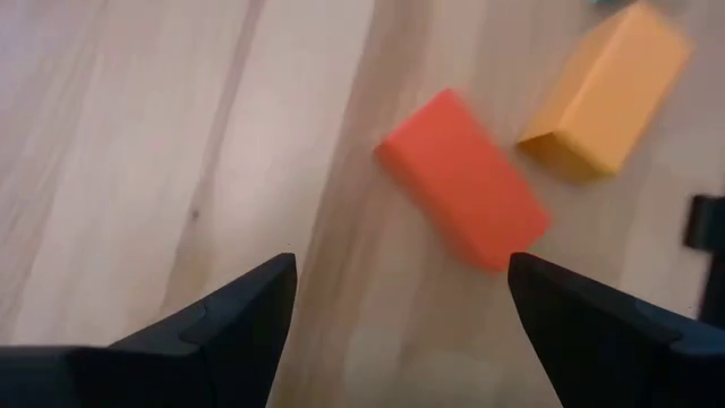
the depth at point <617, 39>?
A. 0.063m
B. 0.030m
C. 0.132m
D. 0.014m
C
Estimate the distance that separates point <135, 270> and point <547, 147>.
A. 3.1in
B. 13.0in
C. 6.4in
C
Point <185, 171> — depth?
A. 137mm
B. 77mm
A
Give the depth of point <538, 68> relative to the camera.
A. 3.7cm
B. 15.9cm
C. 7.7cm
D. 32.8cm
B
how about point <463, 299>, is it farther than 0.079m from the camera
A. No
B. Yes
B
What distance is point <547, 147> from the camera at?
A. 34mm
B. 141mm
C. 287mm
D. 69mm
B
